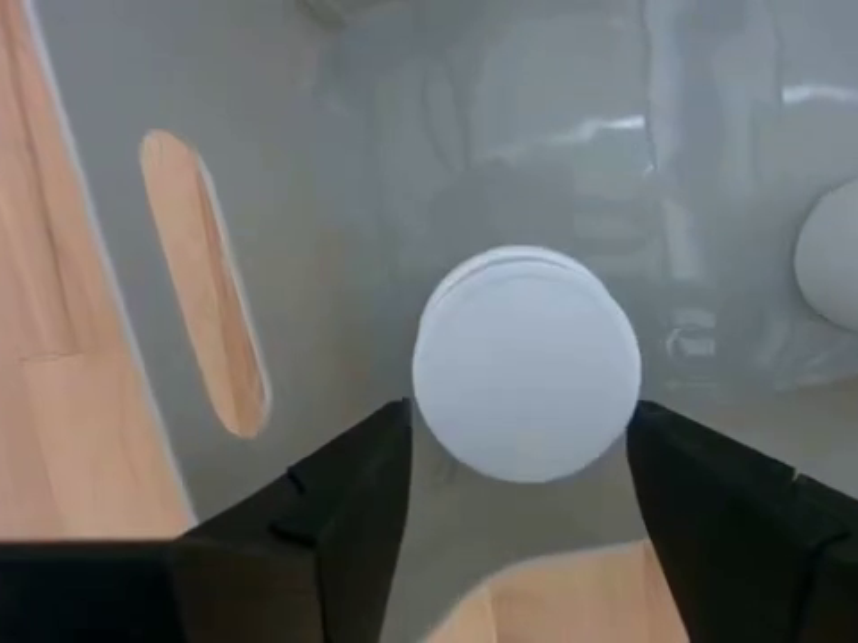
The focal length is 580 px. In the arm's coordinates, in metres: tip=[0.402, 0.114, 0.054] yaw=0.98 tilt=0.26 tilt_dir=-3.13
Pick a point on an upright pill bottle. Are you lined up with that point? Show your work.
Upright pill bottle: pixel (526, 365)
Going straight down, the gripper lands at: (517, 423)
Error right in the image ≈ 0.002 m
Error up in the image ≈ 0.015 m
Image right, in the arm's axes = (cos(yaw), sin(yaw)) = (cos(0.98), sin(0.98)) = (0.557, 0.830)
Image up, in the arm's axes = (-sin(yaw), cos(yaw)) = (-0.830, 0.557)
Move = error right × image right + error up × image up = 0.002 × (0.557, 0.830) + 0.015 × (-0.830, 0.557) = (-0.011, 0.010) m
Goal = tip + move = (0.402, 0.114) + (-0.011, 0.010) = (0.391, 0.124) m
Length of the move = √((-0.011)² + 0.010²) = 0.015 m
Lined up (within 0.02 m)? 0.015 < 0.02, so yes
